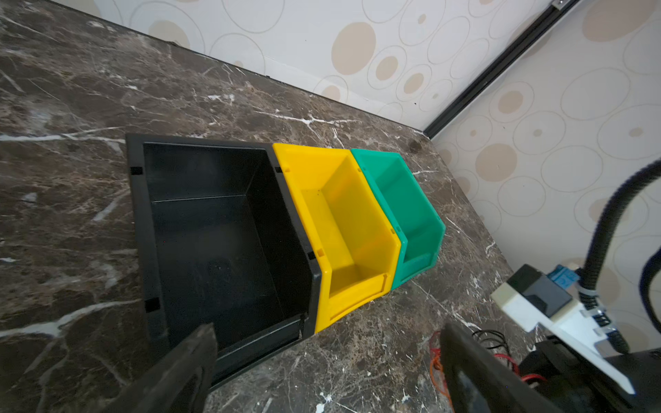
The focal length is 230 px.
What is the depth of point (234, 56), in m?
0.444
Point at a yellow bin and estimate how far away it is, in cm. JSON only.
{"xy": [354, 240], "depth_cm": 32.1}
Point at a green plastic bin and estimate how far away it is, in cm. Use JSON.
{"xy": [416, 222], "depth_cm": 38.0}
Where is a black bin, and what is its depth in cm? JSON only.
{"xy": [230, 270], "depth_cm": 23.5}
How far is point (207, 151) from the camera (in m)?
0.209
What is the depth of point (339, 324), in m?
0.270
